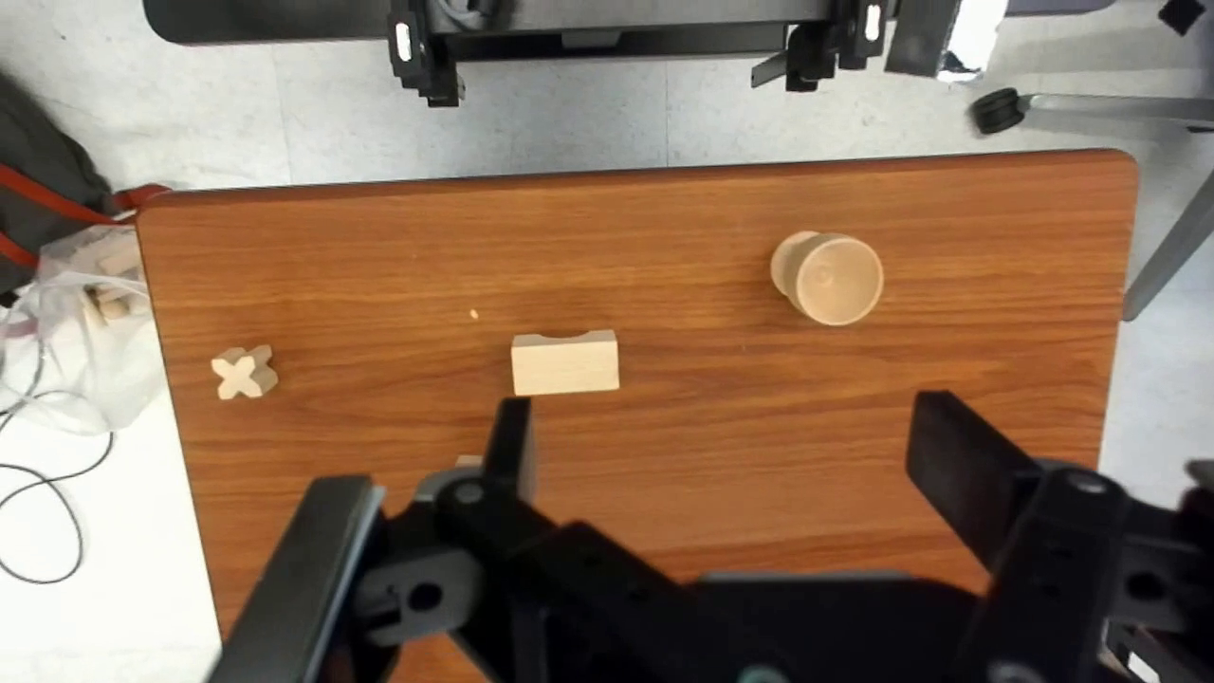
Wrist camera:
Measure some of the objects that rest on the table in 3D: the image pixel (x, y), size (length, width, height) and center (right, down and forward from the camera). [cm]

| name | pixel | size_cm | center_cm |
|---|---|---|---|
| wooden cup | [835, 280] | [4.9, 4.4, 5.8] | [11.6, -3.8, 38.3] |
| wooden cross-shaped block | [241, 371] | [3.0, 2.5, 2.5] | [-20.7, 1.6, 40.3] |

